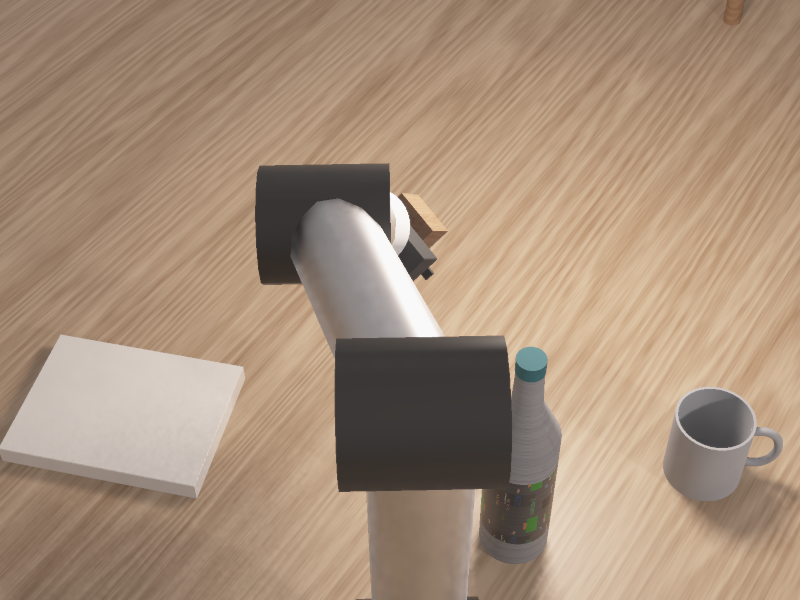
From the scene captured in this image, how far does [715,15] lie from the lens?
2.097m

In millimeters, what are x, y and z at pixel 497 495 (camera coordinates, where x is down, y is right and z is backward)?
(201, 100, -1323)

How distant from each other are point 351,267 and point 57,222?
2.974 ft

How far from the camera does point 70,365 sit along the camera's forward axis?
5.142 ft

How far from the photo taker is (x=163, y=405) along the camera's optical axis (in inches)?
60.01

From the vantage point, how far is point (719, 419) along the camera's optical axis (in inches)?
58.18

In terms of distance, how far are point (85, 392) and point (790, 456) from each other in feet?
2.736

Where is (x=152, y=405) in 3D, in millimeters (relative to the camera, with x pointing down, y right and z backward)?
(125, -293, -1524)

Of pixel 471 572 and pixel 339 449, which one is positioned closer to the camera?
pixel 339 449

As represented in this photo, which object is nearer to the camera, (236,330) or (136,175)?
(236,330)

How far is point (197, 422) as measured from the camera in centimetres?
150.7

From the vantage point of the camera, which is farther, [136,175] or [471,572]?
[136,175]

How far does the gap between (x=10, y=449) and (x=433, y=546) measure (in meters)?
0.715

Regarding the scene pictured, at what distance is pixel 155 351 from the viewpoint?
1.582m

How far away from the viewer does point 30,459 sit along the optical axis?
4.869ft

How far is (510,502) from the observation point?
131.9 cm

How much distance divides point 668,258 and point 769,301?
0.469ft
